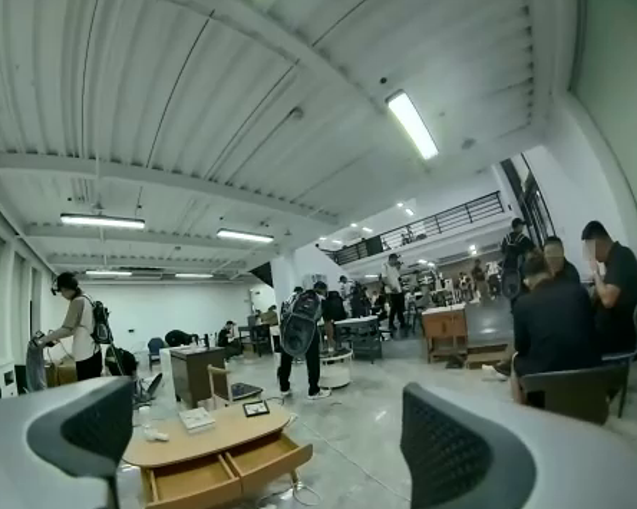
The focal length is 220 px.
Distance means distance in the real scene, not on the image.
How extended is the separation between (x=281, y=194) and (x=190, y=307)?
12.314ft

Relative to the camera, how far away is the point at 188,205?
2.915 metres

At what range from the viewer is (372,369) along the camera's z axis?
127.43 inches

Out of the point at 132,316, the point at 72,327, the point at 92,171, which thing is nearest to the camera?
the point at 72,327

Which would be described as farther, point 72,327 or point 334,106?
point 334,106

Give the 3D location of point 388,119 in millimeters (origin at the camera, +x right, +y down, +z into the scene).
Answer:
(813, -1474, 2274)

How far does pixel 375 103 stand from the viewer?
2029 millimetres

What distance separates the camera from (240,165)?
8.046 ft

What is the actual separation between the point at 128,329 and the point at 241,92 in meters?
5.396

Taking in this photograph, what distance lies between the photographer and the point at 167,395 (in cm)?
233.8

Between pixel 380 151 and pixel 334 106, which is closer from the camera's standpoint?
pixel 334 106

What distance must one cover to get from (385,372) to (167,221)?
429.5 cm

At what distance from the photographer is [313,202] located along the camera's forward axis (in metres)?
3.848

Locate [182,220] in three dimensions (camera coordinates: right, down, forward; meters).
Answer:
(-2.268, -0.645, 3.232)

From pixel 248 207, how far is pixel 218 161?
4.094 feet

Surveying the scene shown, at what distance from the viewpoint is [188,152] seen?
6.491ft

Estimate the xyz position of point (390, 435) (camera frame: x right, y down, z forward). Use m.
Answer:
(0.650, 1.379, 1.400)

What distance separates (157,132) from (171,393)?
3564 mm

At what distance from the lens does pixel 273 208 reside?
3273 millimetres

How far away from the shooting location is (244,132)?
6.540 feet

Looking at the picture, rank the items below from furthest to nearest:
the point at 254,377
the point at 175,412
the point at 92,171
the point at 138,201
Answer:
the point at 254,377 → the point at 138,201 → the point at 175,412 → the point at 92,171

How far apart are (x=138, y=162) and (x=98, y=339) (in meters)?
1.923

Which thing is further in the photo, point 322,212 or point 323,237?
point 323,237
